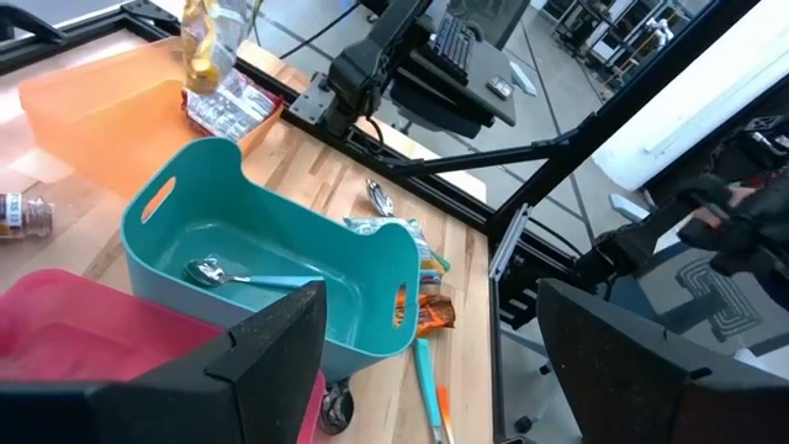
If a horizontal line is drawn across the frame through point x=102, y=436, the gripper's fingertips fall above it.
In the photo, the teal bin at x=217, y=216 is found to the left of the gripper.
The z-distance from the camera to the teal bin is 48.6 centimetres.
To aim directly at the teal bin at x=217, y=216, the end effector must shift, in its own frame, down.
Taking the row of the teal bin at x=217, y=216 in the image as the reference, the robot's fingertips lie below it.
